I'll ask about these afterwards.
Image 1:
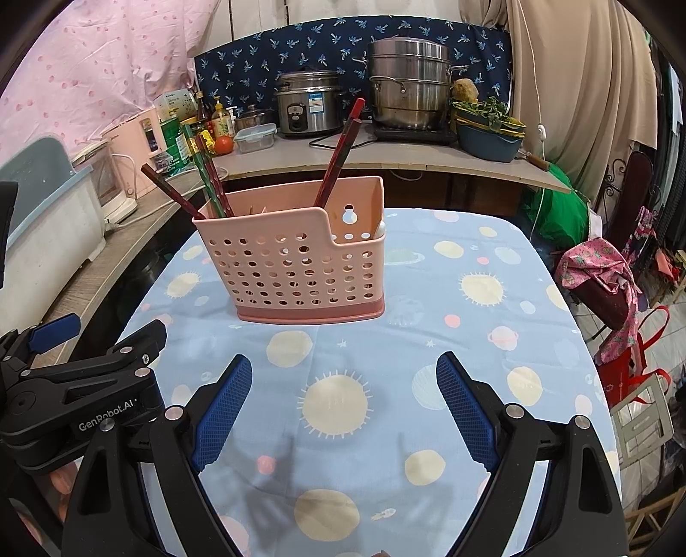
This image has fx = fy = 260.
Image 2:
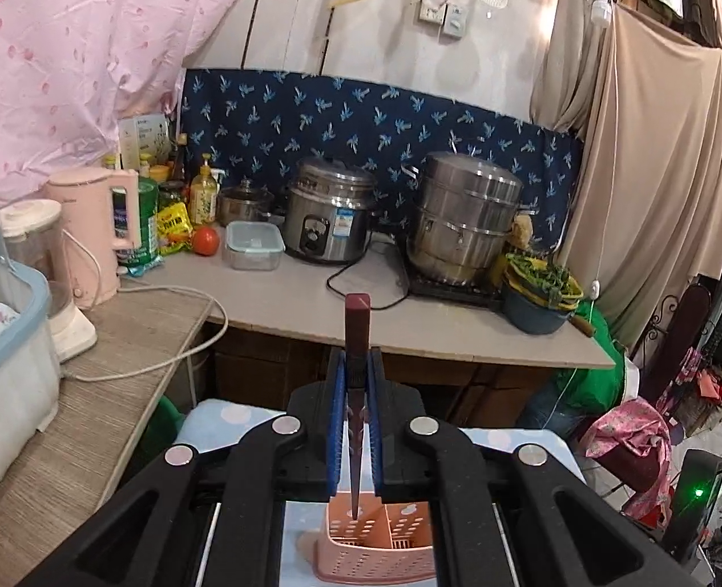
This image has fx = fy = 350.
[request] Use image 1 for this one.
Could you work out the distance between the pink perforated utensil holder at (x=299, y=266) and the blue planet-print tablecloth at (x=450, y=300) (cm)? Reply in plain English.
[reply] As the crow flies, the pink perforated utensil holder at (x=299, y=266) to the blue planet-print tablecloth at (x=450, y=300) is 19.0 cm.
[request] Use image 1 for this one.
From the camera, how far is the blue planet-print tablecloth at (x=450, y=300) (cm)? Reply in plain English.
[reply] The blue planet-print tablecloth at (x=450, y=300) lies at roughly 31.4 cm from the camera.
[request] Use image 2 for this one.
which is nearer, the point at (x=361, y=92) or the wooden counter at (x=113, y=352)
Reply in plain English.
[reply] Comparing the point at (x=361, y=92) and the wooden counter at (x=113, y=352), the smaller distance from the camera belongs to the wooden counter at (x=113, y=352).
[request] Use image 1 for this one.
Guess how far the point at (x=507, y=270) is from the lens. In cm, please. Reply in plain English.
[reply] The distance from the camera to the point at (x=507, y=270) is 34.6 cm.
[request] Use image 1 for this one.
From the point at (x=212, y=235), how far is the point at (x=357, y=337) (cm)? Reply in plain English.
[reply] In the real scene, the point at (x=212, y=235) and the point at (x=357, y=337) are separated by 18.6 cm, point to point.
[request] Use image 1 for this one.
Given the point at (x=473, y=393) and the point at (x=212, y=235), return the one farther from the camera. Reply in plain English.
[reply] Between the point at (x=212, y=235) and the point at (x=473, y=393), the one that lies farther from the camera is the point at (x=212, y=235).
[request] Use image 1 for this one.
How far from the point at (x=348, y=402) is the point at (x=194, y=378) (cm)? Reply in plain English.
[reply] The distance from the point at (x=194, y=378) to the point at (x=348, y=402) is 17.9 cm.
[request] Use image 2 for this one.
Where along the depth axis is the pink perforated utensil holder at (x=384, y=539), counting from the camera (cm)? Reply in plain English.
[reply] The range from the camera to the pink perforated utensil holder at (x=384, y=539) is 31.2 cm.
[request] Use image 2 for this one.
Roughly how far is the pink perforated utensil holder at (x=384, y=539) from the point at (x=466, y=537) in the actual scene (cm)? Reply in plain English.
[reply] The vector from the pink perforated utensil holder at (x=384, y=539) to the point at (x=466, y=537) has a length of 35.1 cm.
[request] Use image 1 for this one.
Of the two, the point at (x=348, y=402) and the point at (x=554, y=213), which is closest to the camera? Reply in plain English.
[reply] The point at (x=348, y=402) and the point at (x=554, y=213) differ in depth, and the closer of them is the point at (x=348, y=402).
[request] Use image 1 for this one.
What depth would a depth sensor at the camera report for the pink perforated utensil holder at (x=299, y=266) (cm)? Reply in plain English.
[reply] The distance between the lens and the pink perforated utensil holder at (x=299, y=266) is 25.3 cm.
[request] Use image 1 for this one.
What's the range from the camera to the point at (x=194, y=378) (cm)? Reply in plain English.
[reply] The camera sees the point at (x=194, y=378) at a depth of 25.9 cm.
